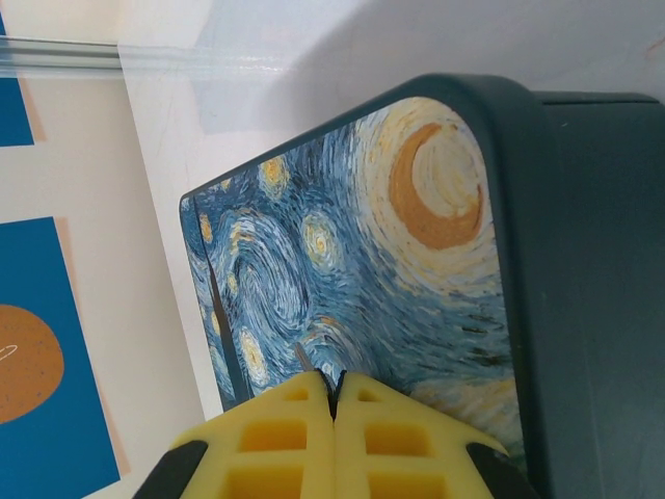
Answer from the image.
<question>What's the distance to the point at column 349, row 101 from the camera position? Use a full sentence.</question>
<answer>From the look of it, the point at column 349, row 101 is 19 cm from the camera.</answer>
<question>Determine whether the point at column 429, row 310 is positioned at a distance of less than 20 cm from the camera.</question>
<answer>Yep</answer>
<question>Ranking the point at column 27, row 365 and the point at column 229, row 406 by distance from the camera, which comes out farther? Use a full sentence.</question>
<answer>Depth comparison of the point at column 27, row 365 and the point at column 229, row 406: the farther is the point at column 27, row 365.</answer>
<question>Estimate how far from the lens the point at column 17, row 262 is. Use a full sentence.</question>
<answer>From the viewpoint of this photo, the point at column 17, row 262 is 57 cm away.</answer>
